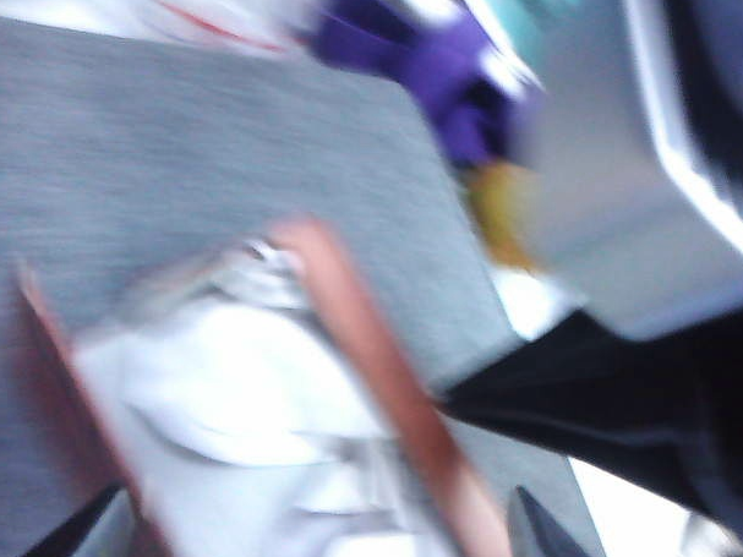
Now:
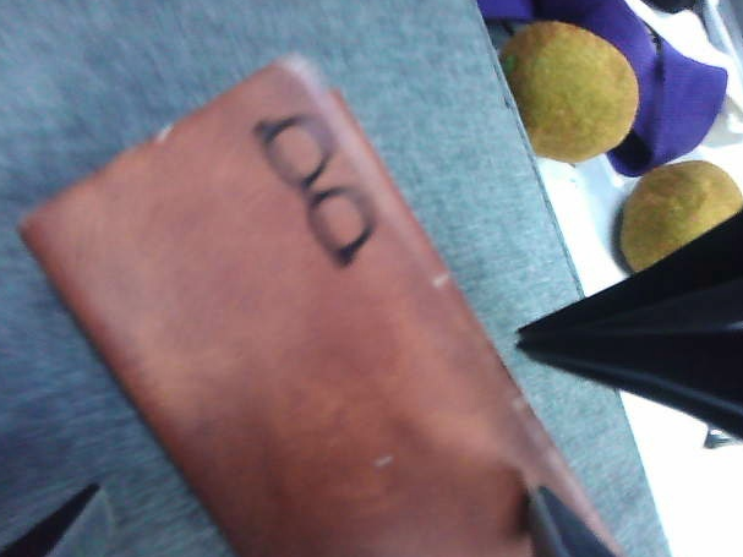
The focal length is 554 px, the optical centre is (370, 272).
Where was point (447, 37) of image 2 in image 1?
[414, 176]
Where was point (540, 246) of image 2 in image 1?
[499, 342]
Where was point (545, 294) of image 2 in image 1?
hidden
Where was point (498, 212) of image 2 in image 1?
[460, 313]
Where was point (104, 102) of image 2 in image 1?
[144, 230]
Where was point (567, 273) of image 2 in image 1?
hidden
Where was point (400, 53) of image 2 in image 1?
[375, 189]
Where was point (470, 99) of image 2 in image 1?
[434, 223]
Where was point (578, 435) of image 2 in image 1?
hidden
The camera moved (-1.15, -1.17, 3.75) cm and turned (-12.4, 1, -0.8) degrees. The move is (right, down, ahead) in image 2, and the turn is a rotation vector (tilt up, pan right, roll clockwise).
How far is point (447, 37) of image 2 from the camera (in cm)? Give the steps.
Match in image 1: (414, 176)
Lens distortion: small
With the camera's turn undone = (414, 176) rotated by (12.4, -1, 0.8) degrees = (409, 46)
Shift in x = 409 - 447 = -38 px
Pixels from centre = 409 - 370 = 39 px
Depth = (focal length · move right - pixels from centre · move ahead) / shift = (554 · (-1.15) - 39 · 3.75) / (-38) = (-637.1 - 146.25) / (-38) = -783.35 / (-38) = 20.6 cm
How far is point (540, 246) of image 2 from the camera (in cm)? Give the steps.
Match in image 1: (499, 342)
Lens distortion: small
With the camera's turn undone = (499, 342) rotated by (12.4, -1, 0.8) degrees = (488, 223)
Shift in x = 488 - 540 = -52 px
Pixels from centre = 488 - 370 = 118 px
Depth = (focal length · move right - pixels from centre · move ahead) / shift = (554 · (-1.15) - 118 · 3.75) / (-52) = (-637.1 - 442.5) / (-52) = -1079.6 / (-52) = 20.8 cm
